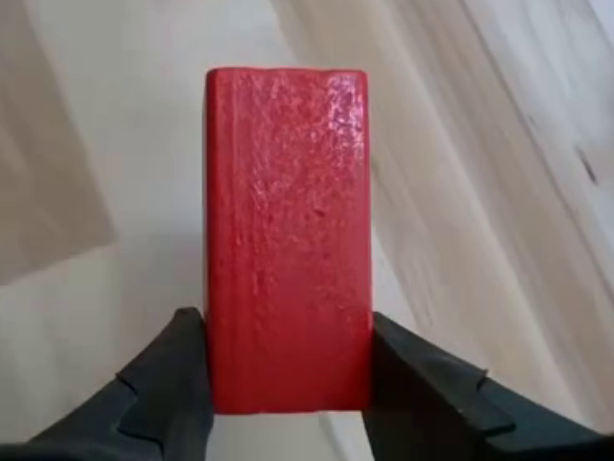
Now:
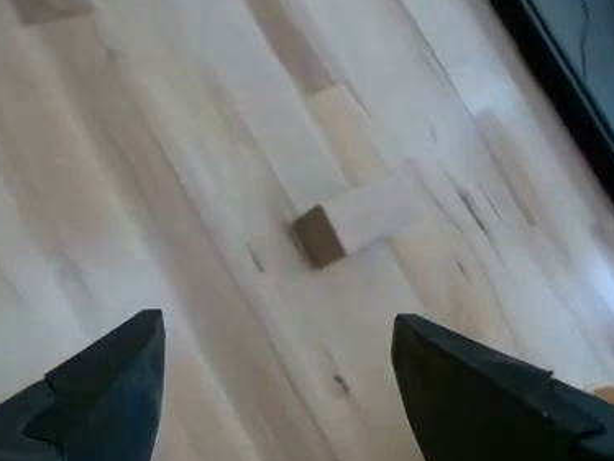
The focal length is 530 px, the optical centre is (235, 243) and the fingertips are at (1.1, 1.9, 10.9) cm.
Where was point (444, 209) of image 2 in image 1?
out of view
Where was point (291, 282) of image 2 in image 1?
out of view
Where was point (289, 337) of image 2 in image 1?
out of view
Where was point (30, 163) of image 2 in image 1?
[319, 31]
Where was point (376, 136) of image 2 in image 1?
out of view
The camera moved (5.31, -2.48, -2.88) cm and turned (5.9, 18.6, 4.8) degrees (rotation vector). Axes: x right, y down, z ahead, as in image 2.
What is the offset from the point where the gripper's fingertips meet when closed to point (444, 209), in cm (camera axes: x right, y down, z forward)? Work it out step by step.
In image 1: out of view, so can't triangulate
Depth ~ 34.0 cm
Right of the camera = (x - centre x) * depth / focal length = (444 - 235) * 34.0 / 530 = 13.4 cm
Down from the camera = (y - centre y) * depth / focal length = (209 - 243) * 34.0 / 530 = -2.2 cm
Offset = (right, down, depth) - fingertips = (13.4, -2.2, 34.0) - (1.1, 1.9, 10.9) = (12.3, -4.1, 23.1) cm
If I closed now, would that point be between the fingertips? no
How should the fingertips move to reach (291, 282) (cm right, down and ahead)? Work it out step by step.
In image 1: out of view, so can't triangulate
Depth ~ 27.8 cm
Right of the camera = (x - centre x) * depth / focal length = (291 - 235) * 27.8 / 530 = 2.9 cm
Down from the camera = (y - centre y) * depth / focal length = (282 - 243) * 27.8 / 530 = 2.0 cm
Offset = (right, down, depth) - fingertips = (2.9, 2.0, 27.8) - (1.1, 1.9, 10.9) = (1.8, 0.1, 16.9) cm
If I closed now, would that point be between the fingertips? no
